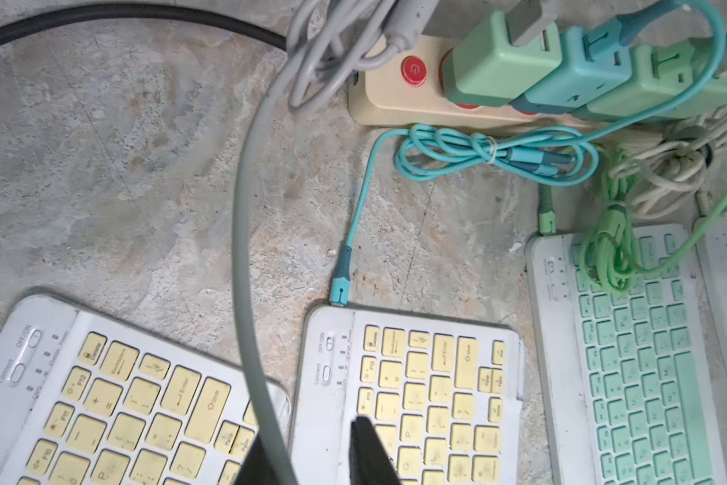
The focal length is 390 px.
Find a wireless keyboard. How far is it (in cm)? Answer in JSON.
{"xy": [94, 448], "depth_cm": 19.6}
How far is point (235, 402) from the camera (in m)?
0.214
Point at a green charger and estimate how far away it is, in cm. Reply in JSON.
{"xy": [490, 68], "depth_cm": 19.6}
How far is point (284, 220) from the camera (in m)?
0.234
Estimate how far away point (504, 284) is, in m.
0.266
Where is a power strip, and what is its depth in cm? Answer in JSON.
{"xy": [394, 95], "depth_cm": 22.8}
